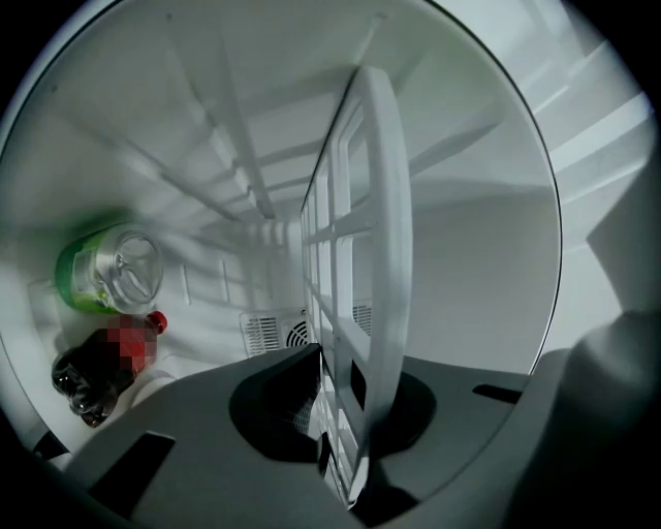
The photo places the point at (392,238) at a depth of 3.7cm.
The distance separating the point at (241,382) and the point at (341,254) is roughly 7.0cm.
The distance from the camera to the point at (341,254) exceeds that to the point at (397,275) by 3.0cm.
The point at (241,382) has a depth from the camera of 5.0cm.
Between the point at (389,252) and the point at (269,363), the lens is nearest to the point at (389,252).
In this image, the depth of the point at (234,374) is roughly 5.5cm.
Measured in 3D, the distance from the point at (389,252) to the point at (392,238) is 0.4cm.
